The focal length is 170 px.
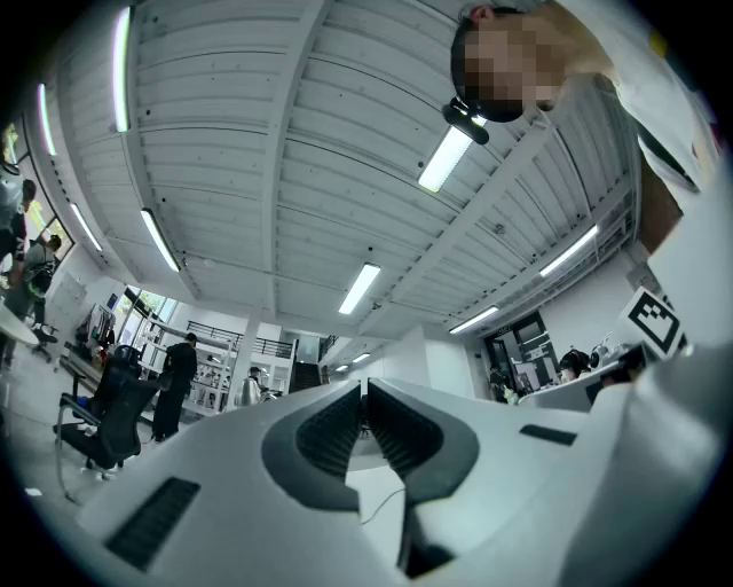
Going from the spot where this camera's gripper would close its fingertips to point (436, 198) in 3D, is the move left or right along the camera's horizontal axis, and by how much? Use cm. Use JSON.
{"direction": "right", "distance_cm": 77.4}

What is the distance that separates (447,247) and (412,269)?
2.184 feet

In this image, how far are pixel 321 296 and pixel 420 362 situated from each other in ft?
8.76

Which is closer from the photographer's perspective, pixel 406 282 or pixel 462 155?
pixel 462 155

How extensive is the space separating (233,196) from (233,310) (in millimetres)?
2608

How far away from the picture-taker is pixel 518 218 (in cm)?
182.0

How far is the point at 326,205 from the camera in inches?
69.80

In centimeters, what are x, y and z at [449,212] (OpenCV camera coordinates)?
(99.2, -97.2, 184.9)

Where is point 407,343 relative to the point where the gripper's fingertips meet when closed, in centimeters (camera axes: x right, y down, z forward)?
(101.7, 121.2, 412.8)

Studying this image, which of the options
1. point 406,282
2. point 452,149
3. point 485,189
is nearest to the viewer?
point 452,149

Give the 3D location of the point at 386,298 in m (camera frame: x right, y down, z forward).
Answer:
(0.365, 0.093, 3.166)

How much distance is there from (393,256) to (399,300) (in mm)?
1166

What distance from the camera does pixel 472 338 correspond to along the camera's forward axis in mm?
4448

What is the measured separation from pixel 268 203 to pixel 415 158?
1.51 metres

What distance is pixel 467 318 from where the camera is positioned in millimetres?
3745

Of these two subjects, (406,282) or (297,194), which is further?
(406,282)

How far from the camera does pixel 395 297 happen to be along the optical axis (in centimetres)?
296.2

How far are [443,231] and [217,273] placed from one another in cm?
374.4

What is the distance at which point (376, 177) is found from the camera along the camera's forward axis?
1534 millimetres

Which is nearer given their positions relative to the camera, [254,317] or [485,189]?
[485,189]

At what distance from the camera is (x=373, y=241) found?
7.225 ft

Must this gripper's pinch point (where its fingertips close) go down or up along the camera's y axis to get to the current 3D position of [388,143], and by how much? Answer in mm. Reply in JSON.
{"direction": "up", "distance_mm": 1408}

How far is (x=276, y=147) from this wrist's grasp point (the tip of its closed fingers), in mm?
1774

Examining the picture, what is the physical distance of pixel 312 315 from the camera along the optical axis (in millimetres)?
3824

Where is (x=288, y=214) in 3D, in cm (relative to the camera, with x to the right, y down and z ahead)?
(-92.3, -92.5, 182.7)

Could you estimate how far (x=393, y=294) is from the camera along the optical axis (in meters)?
3.01

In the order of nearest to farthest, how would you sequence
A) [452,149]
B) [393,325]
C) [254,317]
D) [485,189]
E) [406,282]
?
[452,149] → [485,189] → [406,282] → [254,317] → [393,325]
